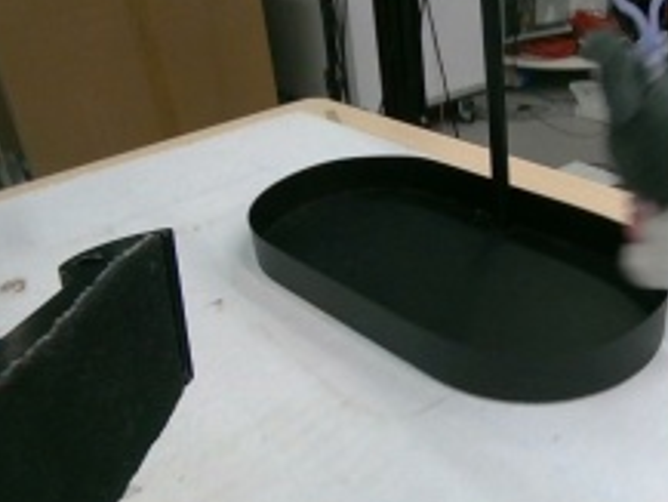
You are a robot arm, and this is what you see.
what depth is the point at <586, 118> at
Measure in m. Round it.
2.35 m.

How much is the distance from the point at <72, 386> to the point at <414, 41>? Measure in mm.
1458 mm.

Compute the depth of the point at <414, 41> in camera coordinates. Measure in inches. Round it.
57 in.

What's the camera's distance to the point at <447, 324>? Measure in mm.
370 mm.

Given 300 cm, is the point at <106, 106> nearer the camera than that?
Yep.

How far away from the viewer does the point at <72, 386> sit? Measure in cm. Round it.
7 cm.

